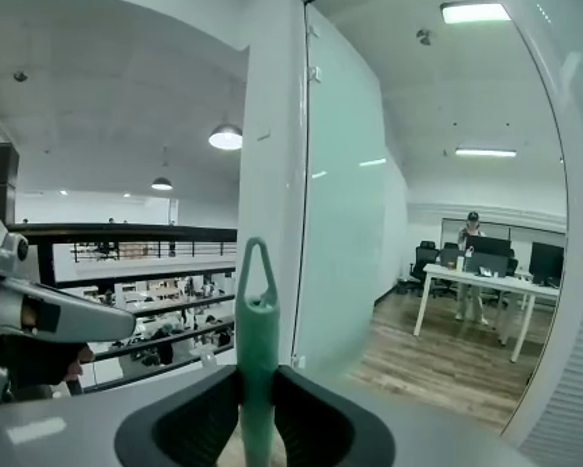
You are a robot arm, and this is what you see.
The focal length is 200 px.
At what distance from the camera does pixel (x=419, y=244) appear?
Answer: 4.49 metres.
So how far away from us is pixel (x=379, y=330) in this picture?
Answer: 2.16 metres.
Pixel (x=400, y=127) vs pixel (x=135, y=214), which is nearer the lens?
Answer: Pixel (x=400, y=127).
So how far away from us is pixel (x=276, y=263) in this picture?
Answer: 0.86 metres.
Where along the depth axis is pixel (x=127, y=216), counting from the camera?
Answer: 4.32 metres.
